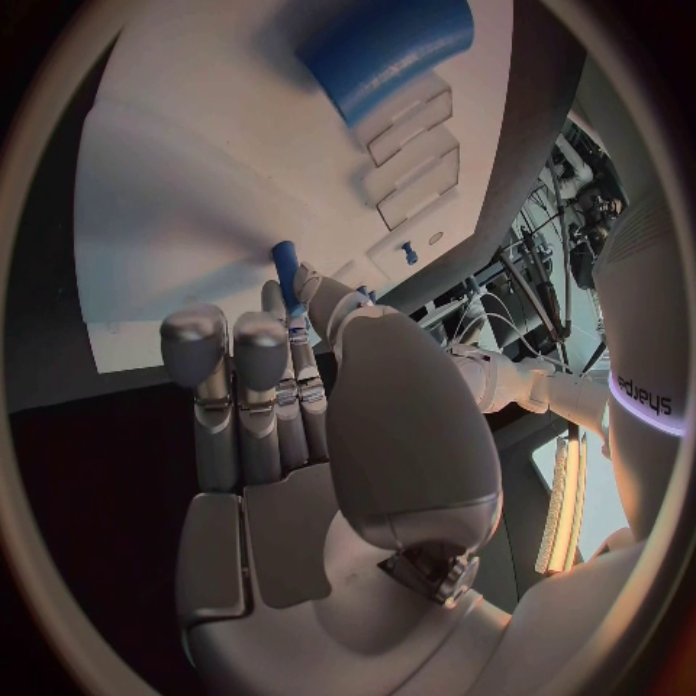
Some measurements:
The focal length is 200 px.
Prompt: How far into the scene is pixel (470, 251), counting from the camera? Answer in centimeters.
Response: 36.2 cm

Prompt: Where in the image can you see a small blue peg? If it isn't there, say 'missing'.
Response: (286, 270)

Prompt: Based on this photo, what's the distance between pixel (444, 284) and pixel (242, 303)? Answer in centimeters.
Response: 55.4 cm

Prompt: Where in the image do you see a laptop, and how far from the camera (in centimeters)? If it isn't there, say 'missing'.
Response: missing

